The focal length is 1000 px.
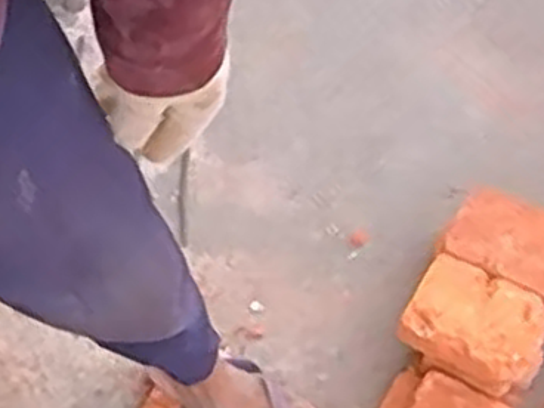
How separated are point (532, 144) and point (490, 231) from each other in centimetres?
33.1

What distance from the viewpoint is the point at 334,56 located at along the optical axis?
1.482m

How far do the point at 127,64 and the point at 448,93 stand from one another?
0.952 metres

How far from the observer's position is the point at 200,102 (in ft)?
2.030

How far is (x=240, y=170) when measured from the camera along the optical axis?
4.414ft

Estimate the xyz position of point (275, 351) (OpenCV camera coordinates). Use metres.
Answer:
(0.005, 0.178, 1.196)

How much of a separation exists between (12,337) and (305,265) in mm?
373

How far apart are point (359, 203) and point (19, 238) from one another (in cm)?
79.6

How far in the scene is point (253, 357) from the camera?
46.61 inches

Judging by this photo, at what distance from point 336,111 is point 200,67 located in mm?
845

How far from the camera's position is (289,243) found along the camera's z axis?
1303 mm

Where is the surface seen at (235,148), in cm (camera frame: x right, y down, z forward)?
(-4.8, -7.4, 136.0)

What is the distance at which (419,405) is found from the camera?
1066 millimetres

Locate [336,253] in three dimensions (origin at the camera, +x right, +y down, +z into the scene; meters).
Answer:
(0.085, 0.066, 1.311)

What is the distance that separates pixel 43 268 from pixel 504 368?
1.942 ft

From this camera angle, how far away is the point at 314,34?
1.497 meters

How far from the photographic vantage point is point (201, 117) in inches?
24.67

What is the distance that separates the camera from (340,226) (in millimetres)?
1329
